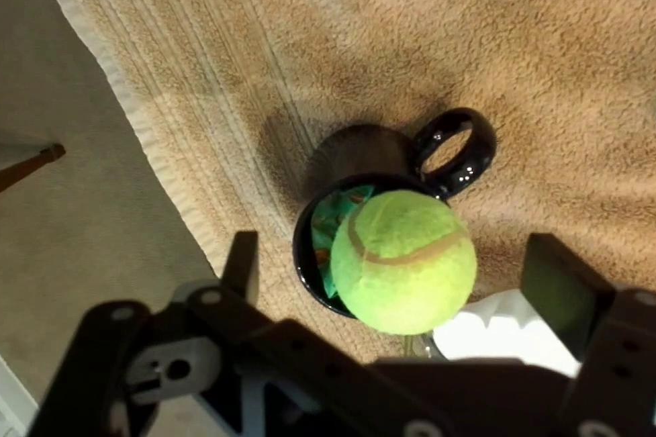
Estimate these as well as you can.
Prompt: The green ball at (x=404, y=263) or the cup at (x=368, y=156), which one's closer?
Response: the green ball

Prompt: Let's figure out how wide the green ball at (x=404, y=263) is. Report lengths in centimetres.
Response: 6.0 centimetres

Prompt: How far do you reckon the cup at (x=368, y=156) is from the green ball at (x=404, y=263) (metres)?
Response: 0.080 metres

